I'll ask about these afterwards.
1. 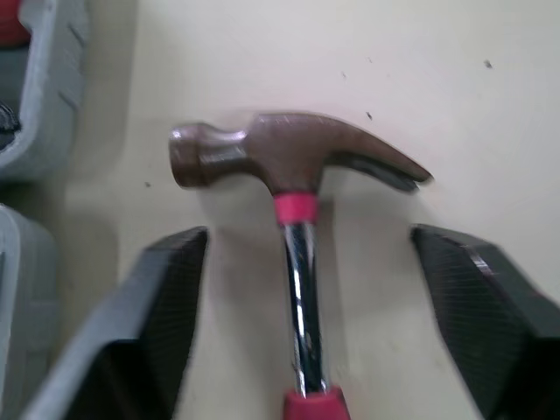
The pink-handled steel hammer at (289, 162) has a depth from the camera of ten centimetres.
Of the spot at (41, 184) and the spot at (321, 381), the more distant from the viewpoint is the spot at (41, 184).
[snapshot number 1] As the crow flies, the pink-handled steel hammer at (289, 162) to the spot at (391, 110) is five centimetres.
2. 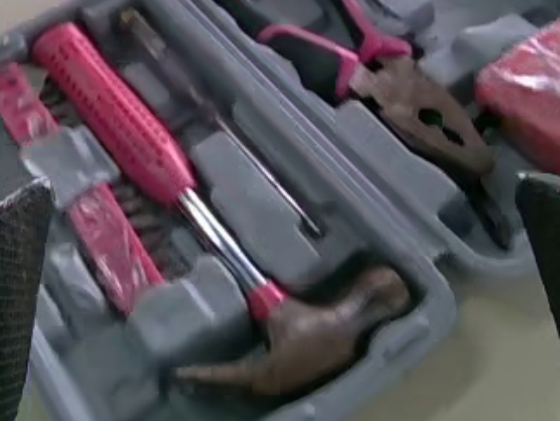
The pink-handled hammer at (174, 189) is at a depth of twenty-four centimetres.
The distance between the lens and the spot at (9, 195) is nine centimetres.
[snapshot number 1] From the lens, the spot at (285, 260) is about ten centimetres away.
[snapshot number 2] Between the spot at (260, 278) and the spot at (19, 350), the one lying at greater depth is the spot at (260, 278).
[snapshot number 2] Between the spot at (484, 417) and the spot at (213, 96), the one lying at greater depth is the spot at (213, 96).
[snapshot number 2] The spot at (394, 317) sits twenty-one centimetres from the camera.
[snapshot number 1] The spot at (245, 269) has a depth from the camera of eleven centimetres.
